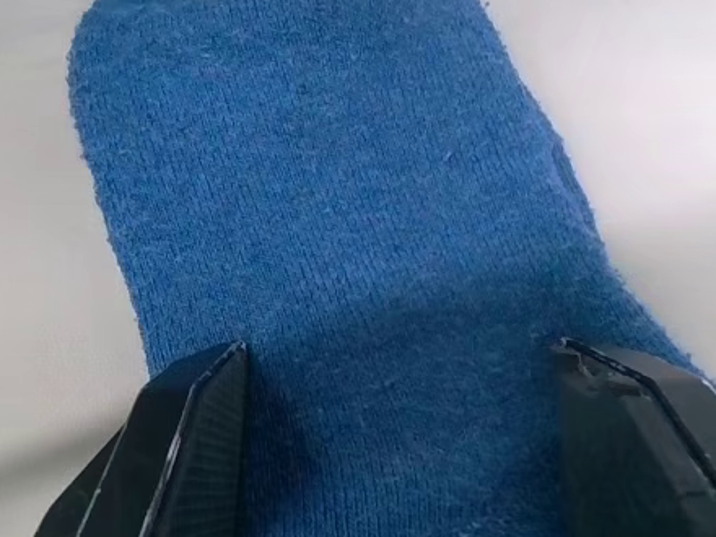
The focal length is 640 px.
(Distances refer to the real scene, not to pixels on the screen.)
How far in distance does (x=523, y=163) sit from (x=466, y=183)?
0.038ft

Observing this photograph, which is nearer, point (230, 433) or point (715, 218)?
point (230, 433)

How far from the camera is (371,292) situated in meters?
0.101

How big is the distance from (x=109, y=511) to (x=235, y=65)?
83mm

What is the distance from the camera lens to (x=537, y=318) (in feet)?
0.333

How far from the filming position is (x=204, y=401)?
0.077 metres

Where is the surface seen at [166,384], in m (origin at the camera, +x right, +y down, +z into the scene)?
(-0.024, 0.015, 0.081)

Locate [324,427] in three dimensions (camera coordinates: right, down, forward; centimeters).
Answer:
(-0.5, 2.3, 9.3)

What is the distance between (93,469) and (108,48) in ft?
0.272

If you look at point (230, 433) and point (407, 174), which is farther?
point (407, 174)

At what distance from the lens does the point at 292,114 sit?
0.116 meters

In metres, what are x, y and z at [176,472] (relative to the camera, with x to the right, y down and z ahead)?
(-0.019, 0.021, 0.065)

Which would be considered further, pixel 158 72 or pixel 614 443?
pixel 158 72

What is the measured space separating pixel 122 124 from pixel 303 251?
0.135 ft

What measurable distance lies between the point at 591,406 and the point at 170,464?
5.2 cm

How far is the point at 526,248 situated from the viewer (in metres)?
0.106

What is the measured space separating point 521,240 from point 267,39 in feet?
0.195

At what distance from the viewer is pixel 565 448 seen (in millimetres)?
89

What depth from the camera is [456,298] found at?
10.1cm

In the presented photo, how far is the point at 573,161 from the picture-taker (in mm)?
121

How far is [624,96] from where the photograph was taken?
13.6cm
